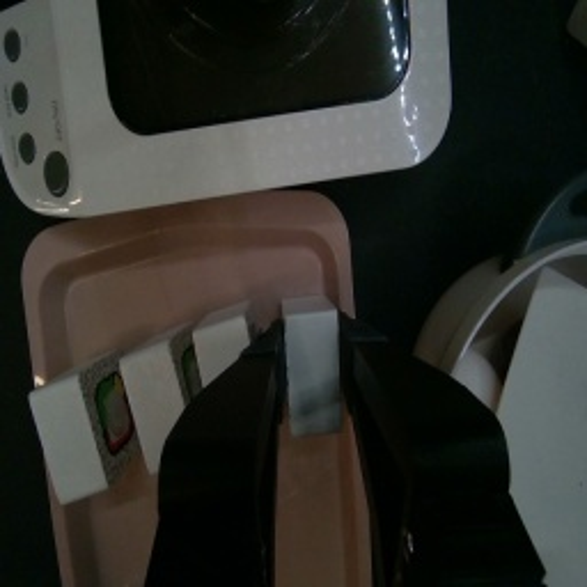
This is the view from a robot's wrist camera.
Query: Could you estimate how far pixel [202, 356] is from the camera?
Result: Approx. 14.2 cm.
Query: I want the one farther from the camera, pixel [567, 141] or pixel [429, 459].
Result: Pixel [567, 141].
Query: What is the distance between the camera and the pink tray at pixel [138, 276]?
Result: Approx. 18.0 cm.
Query: I'm trying to tell which is farther from the camera, pixel [56, 468] or pixel [83, 329].
Result: Pixel [83, 329].
Query: Which is closer to where the photo was taken from, pixel [363, 152] or pixel [28, 379]?
Result: Pixel [363, 152].
